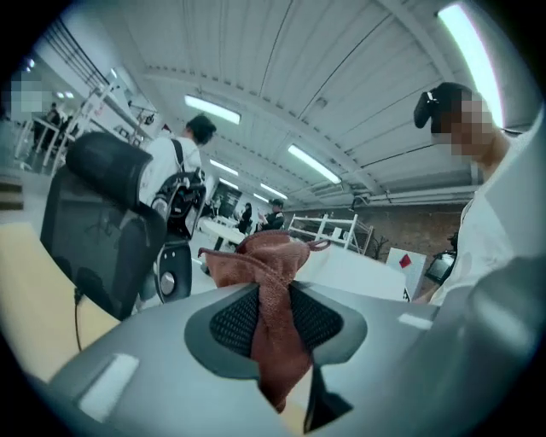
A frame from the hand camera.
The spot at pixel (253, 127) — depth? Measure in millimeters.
2451 mm
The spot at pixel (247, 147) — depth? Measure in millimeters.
3367 mm
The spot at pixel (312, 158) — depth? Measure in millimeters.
2104 mm
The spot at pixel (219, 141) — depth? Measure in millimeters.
3344 mm
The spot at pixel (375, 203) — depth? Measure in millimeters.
2329 mm
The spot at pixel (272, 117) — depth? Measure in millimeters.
1760 mm
